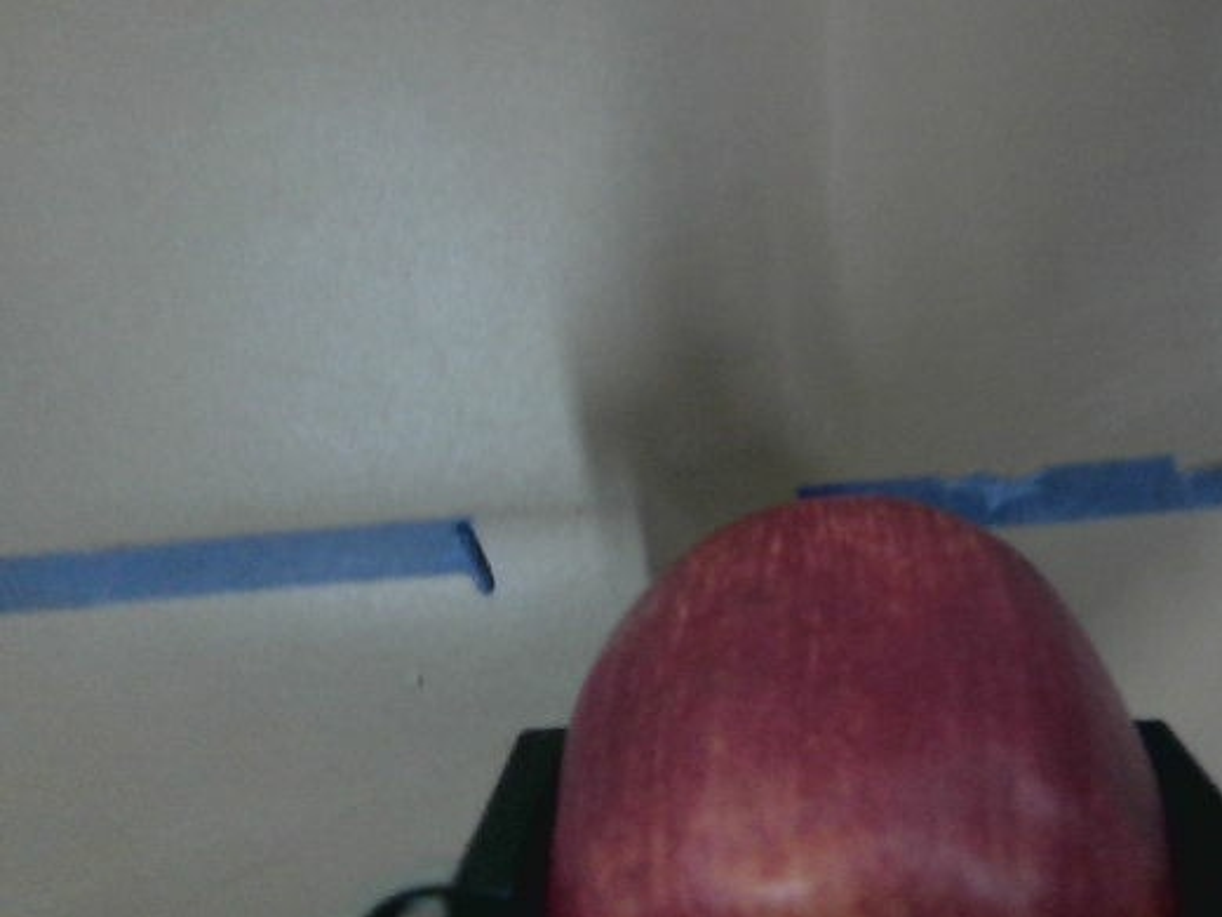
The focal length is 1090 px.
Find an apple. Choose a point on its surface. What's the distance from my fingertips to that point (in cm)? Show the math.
Where the fingertips would meet: pixel (837, 767), depth ~ 16.0 cm
Apple: pixel (849, 727), depth ~ 12.8 cm
Forward = object depth - fingertip depth = 12.8 - 16.0 = -3.2 cm
Right of the fingertips ~ -0.1 cm
Down from the fingertips ~ -1.6 cm
Distance = sqrt(forward**2 + right**2 + down**2) = sqrt((-3.2)**2 + (-0.1)**2 + (-1.6)**2) = 3.6 cm
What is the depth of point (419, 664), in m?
0.181
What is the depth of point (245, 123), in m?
0.150
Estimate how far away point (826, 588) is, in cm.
14.6
